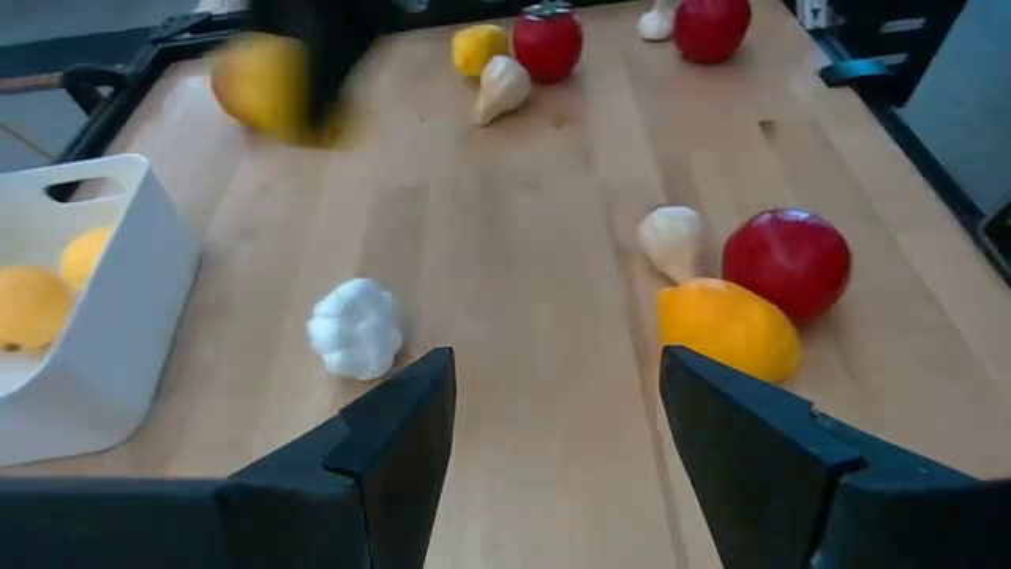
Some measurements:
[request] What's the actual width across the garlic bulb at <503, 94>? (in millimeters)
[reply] Probably around 40 millimetres.
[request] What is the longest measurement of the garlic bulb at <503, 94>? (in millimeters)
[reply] It comes to about 60 millimetres.
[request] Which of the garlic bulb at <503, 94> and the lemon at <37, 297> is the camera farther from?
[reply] The more distant is the garlic bulb.
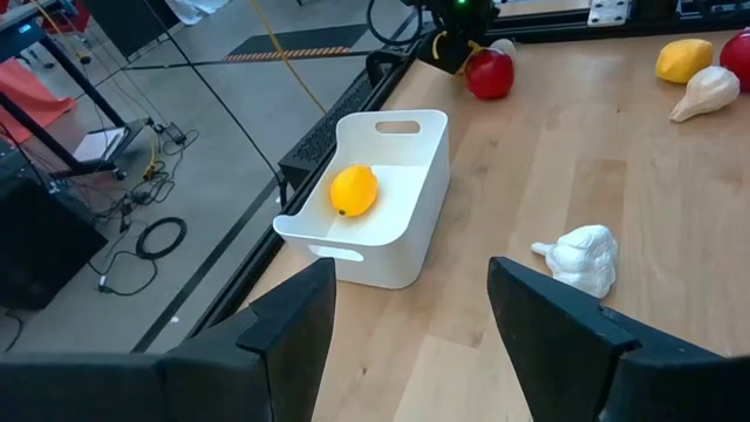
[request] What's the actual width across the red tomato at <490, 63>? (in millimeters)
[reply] Probably around 66 millimetres.
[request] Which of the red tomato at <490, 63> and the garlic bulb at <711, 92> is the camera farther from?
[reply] The more distant is the red tomato.
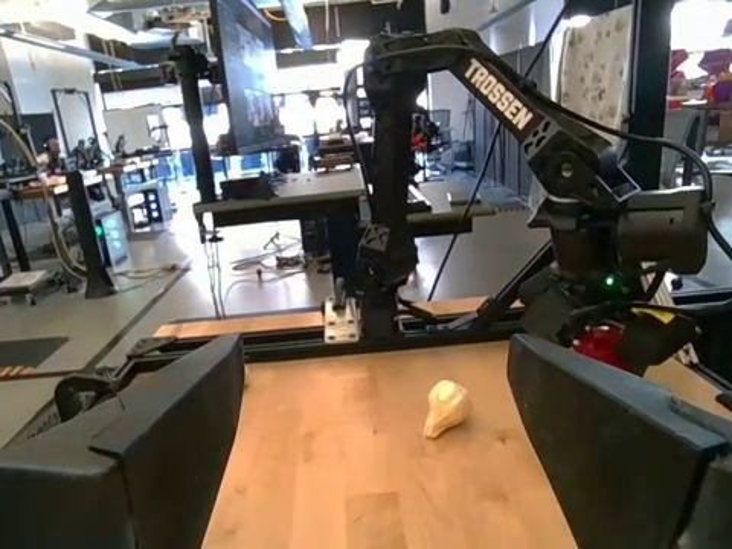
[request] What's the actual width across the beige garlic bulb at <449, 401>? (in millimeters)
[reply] Probably around 41 millimetres.
